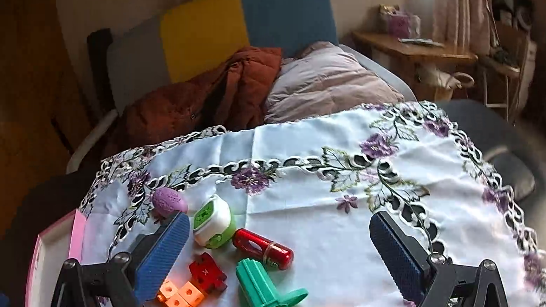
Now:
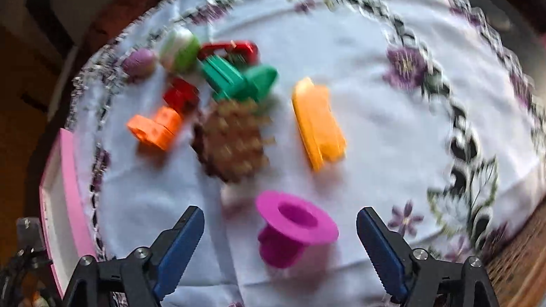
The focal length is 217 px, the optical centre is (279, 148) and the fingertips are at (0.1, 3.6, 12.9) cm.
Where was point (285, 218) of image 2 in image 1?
out of view
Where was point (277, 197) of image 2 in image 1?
out of view
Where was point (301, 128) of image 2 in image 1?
out of view
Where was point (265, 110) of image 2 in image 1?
out of view
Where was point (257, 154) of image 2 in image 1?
out of view
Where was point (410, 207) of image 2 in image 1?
out of view
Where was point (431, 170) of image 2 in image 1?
out of view
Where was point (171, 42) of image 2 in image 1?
[207, 215]
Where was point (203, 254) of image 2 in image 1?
out of view
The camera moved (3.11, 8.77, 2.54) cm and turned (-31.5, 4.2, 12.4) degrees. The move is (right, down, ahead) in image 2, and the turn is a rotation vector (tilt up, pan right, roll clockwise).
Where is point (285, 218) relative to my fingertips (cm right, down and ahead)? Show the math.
In image 1: out of view, so can't triangulate
Depth by eye ≈ 12.5 cm
Right of the camera ≈ 0.4 cm
Down from the camera ≈ 4.2 cm
From the fingertips = (right, down, depth) - fingertips = (0.4, 4.2, 12.5) - (0.1, 3.6, 12.9) = (0.3, 0.6, -0.4) cm
Would closing now pinch that exact spot? yes
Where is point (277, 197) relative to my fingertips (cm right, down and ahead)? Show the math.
In image 1: out of view, so can't triangulate
Depth by eye ≈ 13.7 cm
Right of the camera = (x - centre x) · depth / focal length = (277 - 279) · 13.7 / 217 = -0.1 cm
Down from the camera = (y - centre y) · depth / focal length = (197 - 148) · 13.7 / 217 = 3.1 cm
From the fingertips = (right, down, depth) - fingertips = (-0.1, 3.1, 13.7) - (0.1, 3.6, 12.9) = (-0.2, -0.5, 0.8) cm
Would closing now pinch that exact spot? maybe
